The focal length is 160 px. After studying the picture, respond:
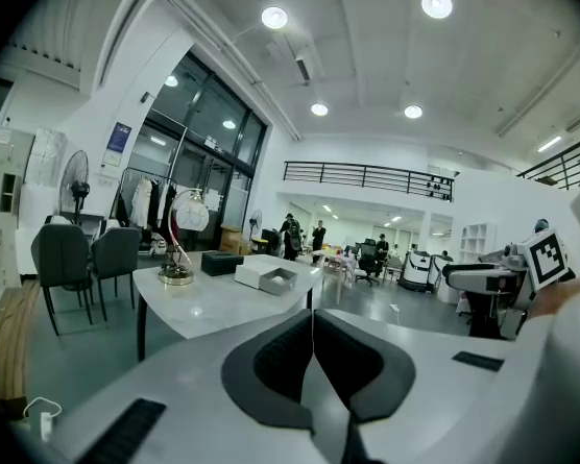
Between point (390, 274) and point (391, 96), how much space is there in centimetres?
556.5

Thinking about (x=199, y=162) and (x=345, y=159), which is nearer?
(x=199, y=162)

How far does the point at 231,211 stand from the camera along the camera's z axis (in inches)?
181.00

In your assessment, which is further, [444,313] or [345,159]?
[345,159]

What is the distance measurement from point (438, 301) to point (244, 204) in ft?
19.434

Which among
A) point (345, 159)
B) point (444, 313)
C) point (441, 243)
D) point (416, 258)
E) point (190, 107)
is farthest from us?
point (441, 243)

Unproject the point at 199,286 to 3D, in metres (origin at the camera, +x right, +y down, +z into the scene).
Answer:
(-0.381, 0.224, 0.608)

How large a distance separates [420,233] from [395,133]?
3.480 m

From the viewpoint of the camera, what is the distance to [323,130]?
5.318m

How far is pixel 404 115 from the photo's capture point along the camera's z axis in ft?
11.366

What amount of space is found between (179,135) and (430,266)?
22.054 feet

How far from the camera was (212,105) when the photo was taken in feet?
10.341

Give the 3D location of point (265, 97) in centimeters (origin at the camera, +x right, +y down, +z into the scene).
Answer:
(-81.9, -395.8, 387.2)

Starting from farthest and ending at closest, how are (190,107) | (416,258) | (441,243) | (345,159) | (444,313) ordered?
(441,243), (345,159), (416,258), (190,107), (444,313)

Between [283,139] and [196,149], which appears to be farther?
[283,139]

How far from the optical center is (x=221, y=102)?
3.337m

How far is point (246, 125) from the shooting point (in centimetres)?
437.5

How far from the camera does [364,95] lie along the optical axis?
343.9 centimetres

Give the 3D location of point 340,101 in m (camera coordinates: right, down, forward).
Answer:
(1.462, -4.095, 3.952)

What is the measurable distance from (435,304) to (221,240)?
209.22 inches

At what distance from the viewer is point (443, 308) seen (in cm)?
208.5

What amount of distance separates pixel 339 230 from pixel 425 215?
4.238m

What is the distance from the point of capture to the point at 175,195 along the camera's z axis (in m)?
2.680
